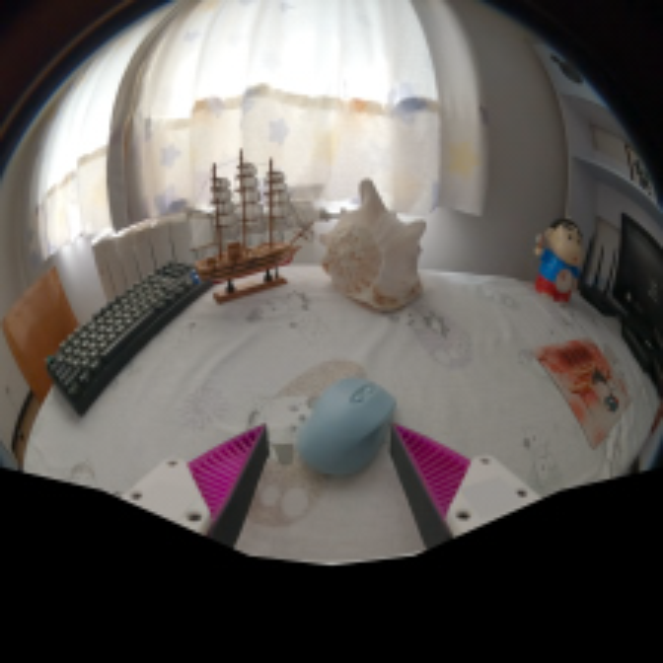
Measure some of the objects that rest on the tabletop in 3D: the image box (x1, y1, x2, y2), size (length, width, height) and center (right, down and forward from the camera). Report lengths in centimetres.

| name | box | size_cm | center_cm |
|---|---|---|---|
| blue computer mouse | [296, 379, 397, 477] | [8.5, 5.8, 3.8] | [1.5, 7.8, 19.8] |

